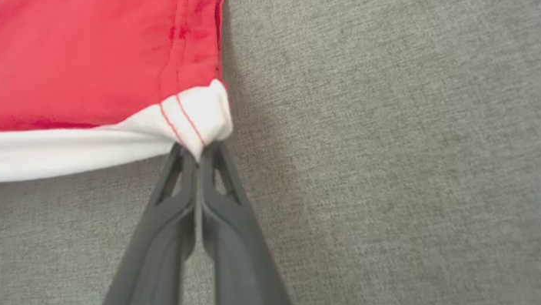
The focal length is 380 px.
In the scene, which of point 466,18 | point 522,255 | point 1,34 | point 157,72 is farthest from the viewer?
point 1,34

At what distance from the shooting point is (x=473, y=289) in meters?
0.12

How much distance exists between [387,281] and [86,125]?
0.12 m

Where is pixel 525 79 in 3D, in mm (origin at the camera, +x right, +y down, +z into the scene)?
(77, -23, 125)

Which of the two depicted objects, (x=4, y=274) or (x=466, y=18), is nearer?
(x=466, y=18)

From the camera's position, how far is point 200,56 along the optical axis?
15.8 cm

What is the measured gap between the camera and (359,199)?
131mm

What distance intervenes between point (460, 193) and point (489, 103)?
0.03 m

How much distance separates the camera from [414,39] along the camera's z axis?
14.0 cm

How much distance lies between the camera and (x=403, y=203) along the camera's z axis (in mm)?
126

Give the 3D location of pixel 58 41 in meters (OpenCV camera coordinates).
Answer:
(-0.115, -0.059, 0.186)

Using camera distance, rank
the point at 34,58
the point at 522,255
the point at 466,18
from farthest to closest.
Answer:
the point at 34,58 → the point at 466,18 → the point at 522,255

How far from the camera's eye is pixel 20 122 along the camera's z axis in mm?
157

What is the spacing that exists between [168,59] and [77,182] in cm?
7.3

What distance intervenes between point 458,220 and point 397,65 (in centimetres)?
5.4

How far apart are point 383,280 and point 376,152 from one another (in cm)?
3.9

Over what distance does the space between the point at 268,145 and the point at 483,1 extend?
0.09m

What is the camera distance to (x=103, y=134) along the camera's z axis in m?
0.12

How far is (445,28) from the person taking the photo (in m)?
0.14

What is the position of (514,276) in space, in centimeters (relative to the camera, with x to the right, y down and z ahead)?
(6.4, 3.2, 11.3)

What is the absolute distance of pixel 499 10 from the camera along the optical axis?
0.13 meters

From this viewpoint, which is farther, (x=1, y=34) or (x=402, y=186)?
(x=1, y=34)

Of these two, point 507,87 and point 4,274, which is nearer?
point 507,87
